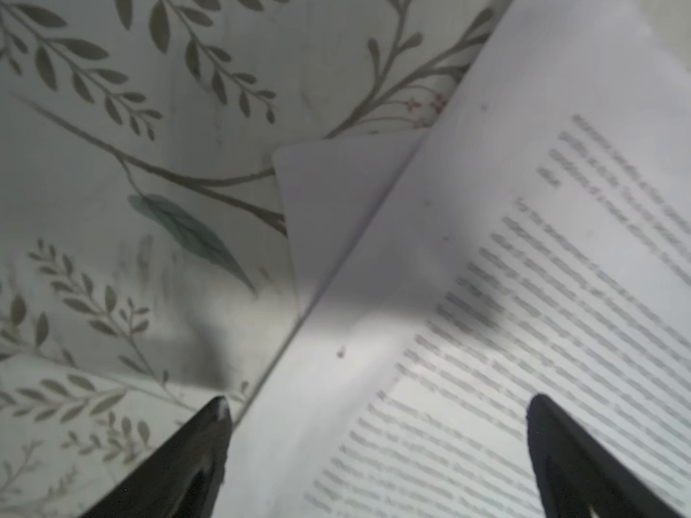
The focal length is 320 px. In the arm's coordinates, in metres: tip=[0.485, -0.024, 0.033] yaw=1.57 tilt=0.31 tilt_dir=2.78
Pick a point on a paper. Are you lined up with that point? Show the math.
Paper: pixel (572, 258)
Going straight down, the gripper lands at: (370, 382)
Error right in the image ≈ 0.067 m
Error up in the image ≈ 0.039 m
Image right, in the arm's axes = (cos(yaw), sin(yaw)) = (cos(1.57), sin(1.57)) = (0.001, 1.000)
Image up, in the arm's axes = (-sin(yaw), cos(yaw)) = (-1.000, 0.001)
Move = error right × image right + error up × image up = 0.067 × (0.001, 1.000) + 0.039 × (-1.000, 0.001) = (-0.039, 0.067) m
New position = tip + move = (0.485, -0.024) + (-0.039, 0.067) = (0.446, 0.043) m
Distance to move = √((-0.039)² + 0.067²) = 0.078 m
Lined up (within 0.02 m)? 0.078 ≥ 0.02, so no
